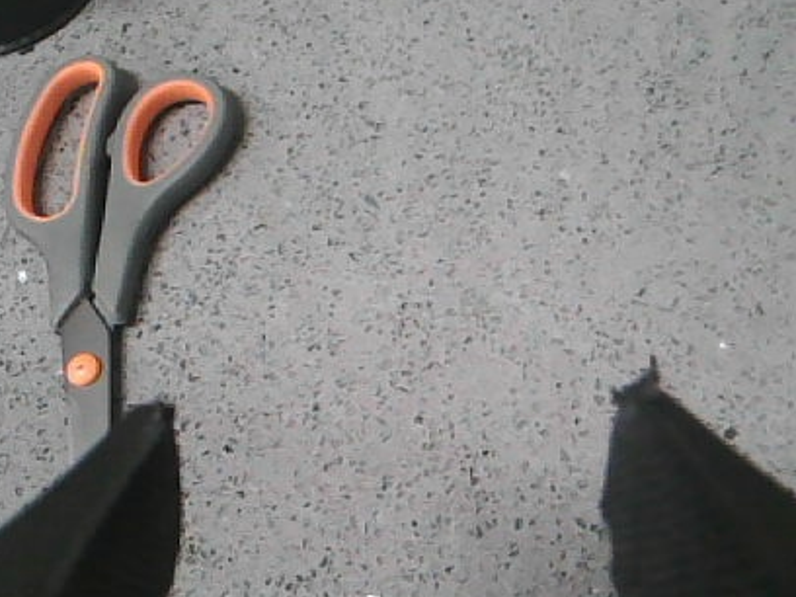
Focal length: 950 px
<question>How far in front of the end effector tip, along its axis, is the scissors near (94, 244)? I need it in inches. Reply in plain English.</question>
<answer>In the gripper's forward direction, the gap from the tips to the scissors near (94, 244) measures 7.4 in.</answer>
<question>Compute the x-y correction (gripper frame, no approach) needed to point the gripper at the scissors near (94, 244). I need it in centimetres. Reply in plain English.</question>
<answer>The sideways and vertical offset from the gripper's axis to the scissors near (94, 244) is 9.7 cm left and 5.0 cm down.</answer>
